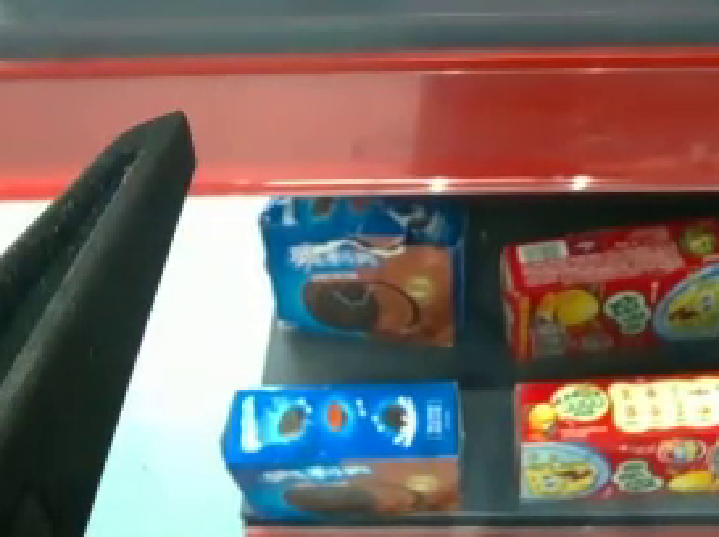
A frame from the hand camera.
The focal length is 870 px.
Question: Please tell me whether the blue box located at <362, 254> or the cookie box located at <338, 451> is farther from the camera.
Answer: the blue box

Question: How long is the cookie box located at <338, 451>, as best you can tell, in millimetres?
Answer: 134 mm

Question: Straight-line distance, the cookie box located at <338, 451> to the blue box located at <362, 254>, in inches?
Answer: 5.2 in

